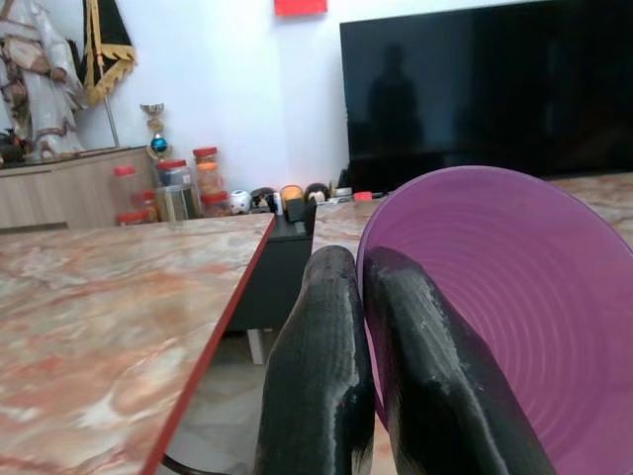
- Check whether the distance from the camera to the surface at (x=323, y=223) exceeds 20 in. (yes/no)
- Yes
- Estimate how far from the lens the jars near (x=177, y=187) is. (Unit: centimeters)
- 143.7 cm
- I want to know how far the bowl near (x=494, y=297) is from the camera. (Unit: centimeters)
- 13.5 cm
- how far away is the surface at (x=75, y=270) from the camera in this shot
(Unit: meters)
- 0.725 m
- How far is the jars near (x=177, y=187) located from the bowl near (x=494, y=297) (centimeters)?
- 142.7 cm
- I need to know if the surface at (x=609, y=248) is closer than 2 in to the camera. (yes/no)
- No
